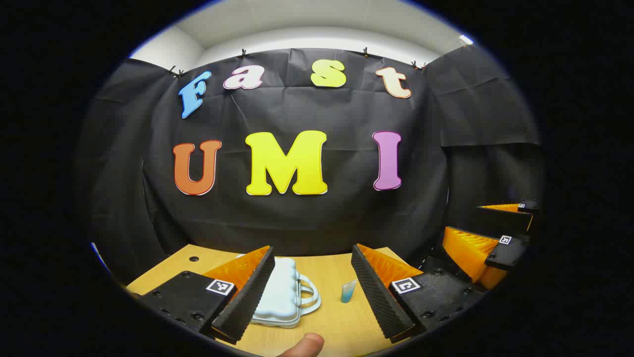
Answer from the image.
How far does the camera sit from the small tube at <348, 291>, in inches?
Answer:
Around 12.2in.
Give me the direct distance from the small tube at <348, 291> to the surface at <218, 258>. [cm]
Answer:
Best guess: 59.8cm.
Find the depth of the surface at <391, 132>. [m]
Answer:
Roughly 0.639m from the viewpoint.
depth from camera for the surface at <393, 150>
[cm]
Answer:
Somewhere near 63.8cm.
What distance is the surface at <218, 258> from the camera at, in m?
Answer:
Looks like 0.553m.
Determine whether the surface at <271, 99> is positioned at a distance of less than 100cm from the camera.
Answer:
yes
